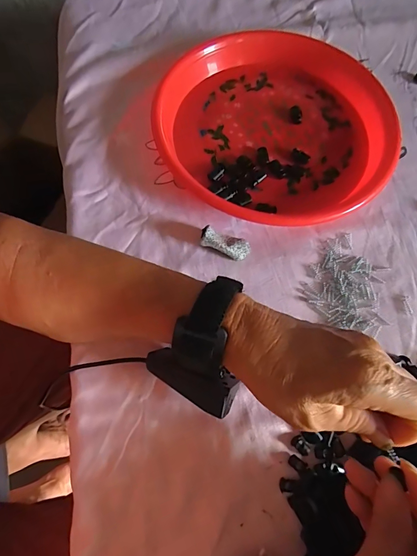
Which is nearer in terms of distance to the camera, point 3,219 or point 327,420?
point 327,420

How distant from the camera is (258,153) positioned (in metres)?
0.369

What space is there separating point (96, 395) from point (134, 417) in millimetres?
36

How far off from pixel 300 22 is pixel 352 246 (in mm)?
324

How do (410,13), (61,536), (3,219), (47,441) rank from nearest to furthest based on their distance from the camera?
(3,219) → (61,536) → (410,13) → (47,441)

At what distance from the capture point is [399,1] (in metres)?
0.479

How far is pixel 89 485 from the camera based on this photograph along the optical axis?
26.1 cm

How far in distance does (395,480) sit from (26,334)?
349mm

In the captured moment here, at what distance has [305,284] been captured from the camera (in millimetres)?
328

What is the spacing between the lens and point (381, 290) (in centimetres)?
32.8

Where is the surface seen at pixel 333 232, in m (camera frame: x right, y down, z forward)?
(0.124, -0.045, 0.345)

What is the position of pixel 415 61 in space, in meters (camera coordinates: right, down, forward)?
(0.260, -0.271, 0.435)

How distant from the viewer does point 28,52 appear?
680mm

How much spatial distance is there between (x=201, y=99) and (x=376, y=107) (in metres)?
0.196

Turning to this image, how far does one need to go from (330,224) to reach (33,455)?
60.7cm

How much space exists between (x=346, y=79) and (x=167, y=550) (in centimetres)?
49.1

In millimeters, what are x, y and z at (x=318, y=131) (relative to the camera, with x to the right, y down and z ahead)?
(122, -163, 388)

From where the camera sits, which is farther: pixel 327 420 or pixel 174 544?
pixel 174 544

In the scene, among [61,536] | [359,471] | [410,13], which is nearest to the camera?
[359,471]

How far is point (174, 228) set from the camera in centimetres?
34.2

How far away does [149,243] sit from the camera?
1.106 feet

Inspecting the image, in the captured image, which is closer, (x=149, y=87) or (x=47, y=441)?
(x=149, y=87)

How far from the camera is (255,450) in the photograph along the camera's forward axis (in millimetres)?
273
